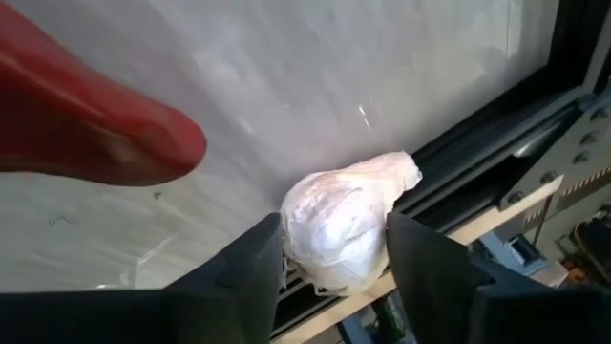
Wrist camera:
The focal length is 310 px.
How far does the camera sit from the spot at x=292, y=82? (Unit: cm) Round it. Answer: approximately 10cm
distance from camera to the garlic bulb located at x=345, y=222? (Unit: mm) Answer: approximately 100mm
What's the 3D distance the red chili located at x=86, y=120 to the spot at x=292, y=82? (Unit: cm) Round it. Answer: approximately 6cm
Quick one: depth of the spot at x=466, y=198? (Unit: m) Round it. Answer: approximately 0.18m
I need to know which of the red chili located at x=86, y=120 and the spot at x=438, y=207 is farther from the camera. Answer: the spot at x=438, y=207
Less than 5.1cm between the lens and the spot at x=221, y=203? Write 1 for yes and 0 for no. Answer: 0
